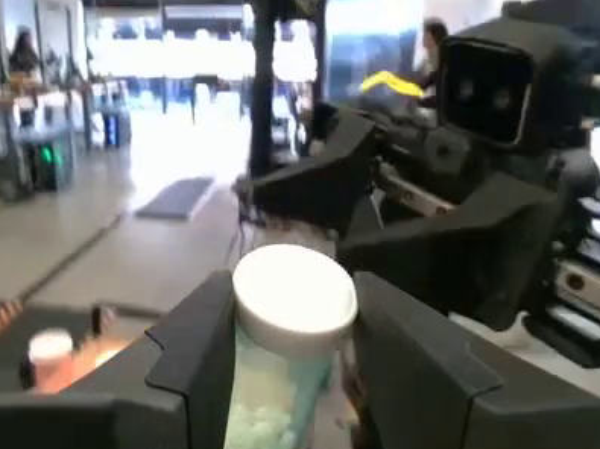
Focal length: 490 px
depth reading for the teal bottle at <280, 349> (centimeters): 9
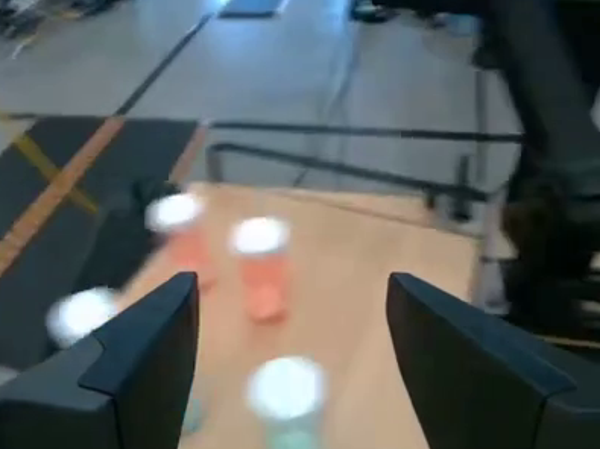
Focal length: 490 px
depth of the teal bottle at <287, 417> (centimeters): 18
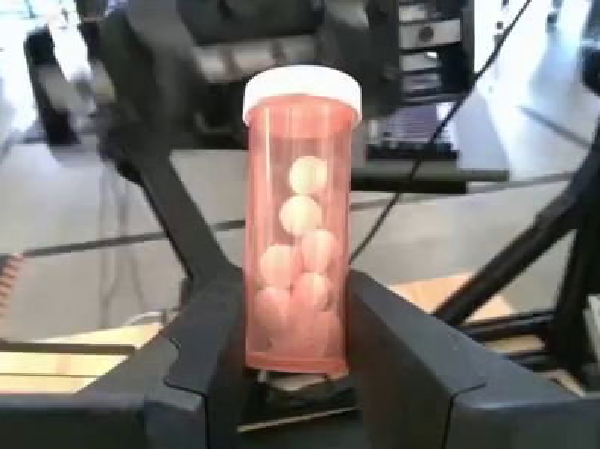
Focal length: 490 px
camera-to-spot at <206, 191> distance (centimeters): 276
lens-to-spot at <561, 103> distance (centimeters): 345
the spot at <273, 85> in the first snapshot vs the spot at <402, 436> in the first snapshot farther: spot at <273, 85> in the first snapshot
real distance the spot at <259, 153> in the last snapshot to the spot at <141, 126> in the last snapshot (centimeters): 11
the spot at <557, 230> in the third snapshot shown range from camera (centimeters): 48
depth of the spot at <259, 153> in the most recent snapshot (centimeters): 11
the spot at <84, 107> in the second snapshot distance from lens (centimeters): 258
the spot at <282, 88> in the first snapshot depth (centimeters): 102
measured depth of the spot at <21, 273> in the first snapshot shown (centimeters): 267
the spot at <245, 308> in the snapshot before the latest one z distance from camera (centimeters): 29
